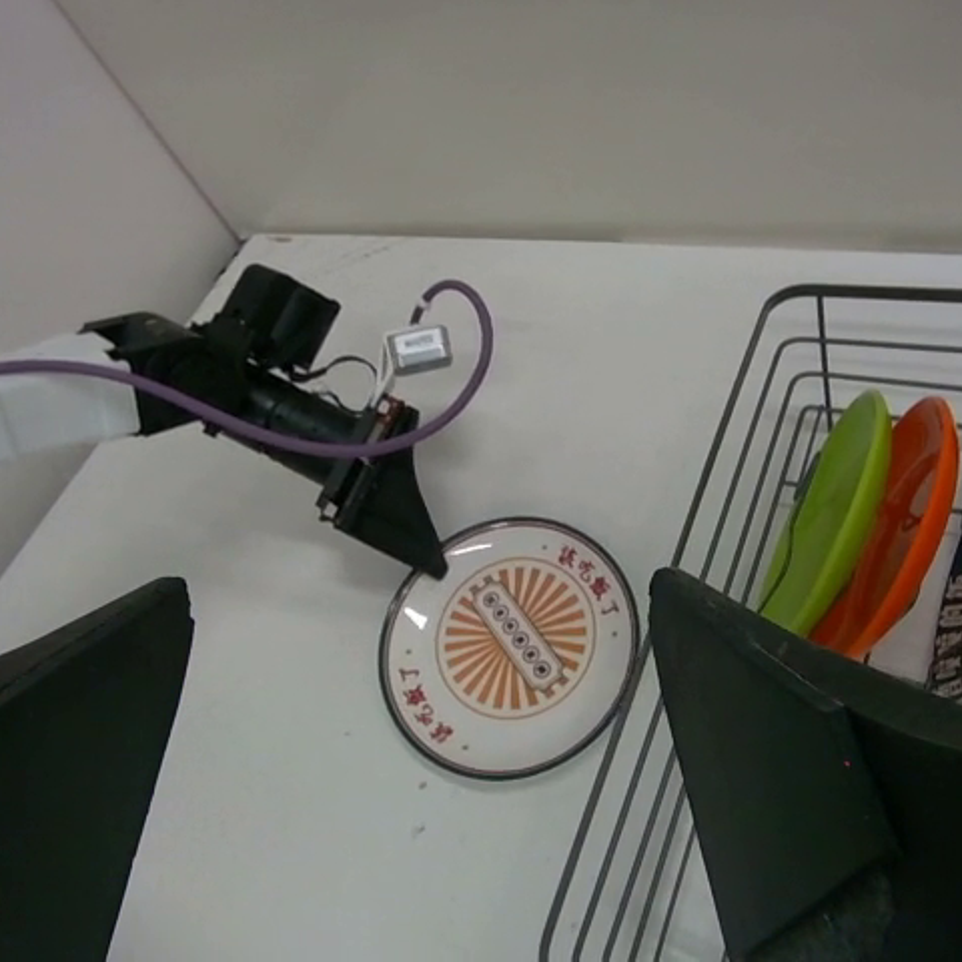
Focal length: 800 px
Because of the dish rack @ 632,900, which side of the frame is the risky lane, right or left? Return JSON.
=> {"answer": "right"}
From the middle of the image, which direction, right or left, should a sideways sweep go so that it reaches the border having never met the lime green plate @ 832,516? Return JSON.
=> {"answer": "left"}
